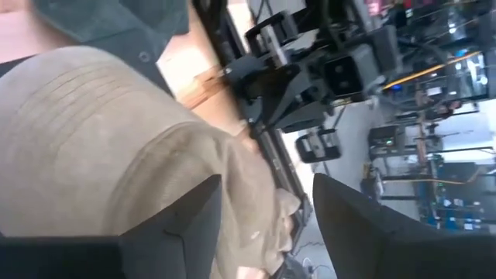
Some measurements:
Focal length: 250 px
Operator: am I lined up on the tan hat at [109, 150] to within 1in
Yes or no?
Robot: No
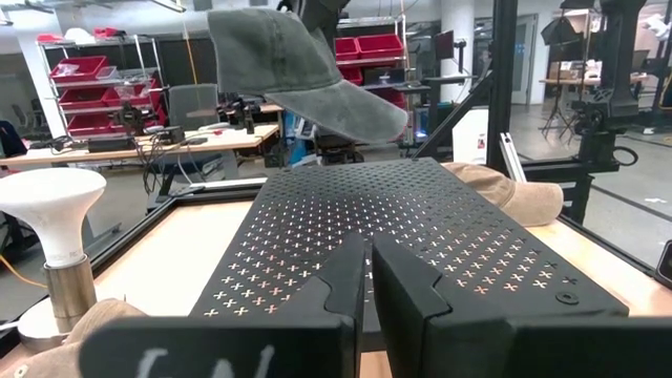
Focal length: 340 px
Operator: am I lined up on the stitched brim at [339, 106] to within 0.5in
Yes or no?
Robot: No
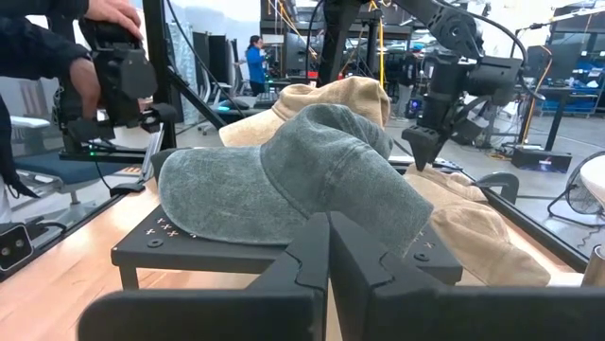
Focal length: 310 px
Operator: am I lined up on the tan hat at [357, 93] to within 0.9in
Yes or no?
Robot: No
